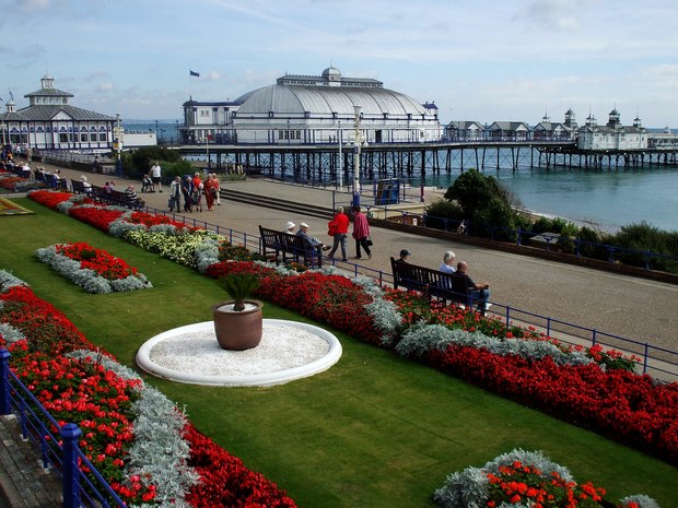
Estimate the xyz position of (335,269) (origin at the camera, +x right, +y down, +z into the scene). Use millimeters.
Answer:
(-89, 356, 16219)

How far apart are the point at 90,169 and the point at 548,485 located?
44.5 meters

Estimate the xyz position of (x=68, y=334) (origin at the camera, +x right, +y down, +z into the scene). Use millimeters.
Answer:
(-4057, 1213, 10466)

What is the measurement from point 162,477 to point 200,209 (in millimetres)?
22107

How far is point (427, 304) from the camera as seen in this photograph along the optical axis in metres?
12.9

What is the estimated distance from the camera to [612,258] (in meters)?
18.8

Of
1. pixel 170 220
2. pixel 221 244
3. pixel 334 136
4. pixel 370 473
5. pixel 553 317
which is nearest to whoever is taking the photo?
pixel 370 473

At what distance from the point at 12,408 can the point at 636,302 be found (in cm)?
1220

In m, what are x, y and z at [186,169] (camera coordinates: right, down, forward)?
(-8.24, -4.55, 37.68)

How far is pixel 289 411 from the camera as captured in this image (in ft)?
29.5

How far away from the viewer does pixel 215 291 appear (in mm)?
15634

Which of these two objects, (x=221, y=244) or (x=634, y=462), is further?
(x=221, y=244)

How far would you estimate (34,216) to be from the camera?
26818mm

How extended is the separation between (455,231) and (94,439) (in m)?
18.7

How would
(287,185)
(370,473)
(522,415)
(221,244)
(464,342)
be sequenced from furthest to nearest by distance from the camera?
(287,185) → (221,244) → (464,342) → (522,415) → (370,473)

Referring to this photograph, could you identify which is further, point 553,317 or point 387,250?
point 387,250

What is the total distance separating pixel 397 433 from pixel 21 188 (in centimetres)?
3173

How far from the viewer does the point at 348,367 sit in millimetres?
10703

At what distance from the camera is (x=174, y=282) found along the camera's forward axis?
16.4 metres

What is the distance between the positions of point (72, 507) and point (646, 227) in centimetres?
1915

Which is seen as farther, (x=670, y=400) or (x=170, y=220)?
(x=170, y=220)

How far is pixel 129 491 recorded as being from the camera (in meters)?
6.42

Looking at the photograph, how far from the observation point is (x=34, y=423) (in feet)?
25.4
